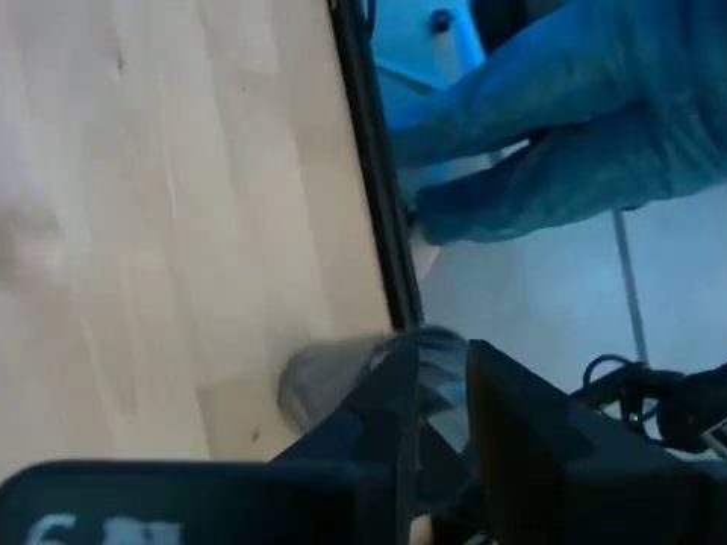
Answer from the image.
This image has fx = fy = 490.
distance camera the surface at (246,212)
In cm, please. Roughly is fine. 31
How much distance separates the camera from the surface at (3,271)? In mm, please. 243
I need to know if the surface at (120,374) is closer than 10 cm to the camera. no
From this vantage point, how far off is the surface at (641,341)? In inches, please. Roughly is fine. 59
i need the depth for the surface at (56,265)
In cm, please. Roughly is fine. 25
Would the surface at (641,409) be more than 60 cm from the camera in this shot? no
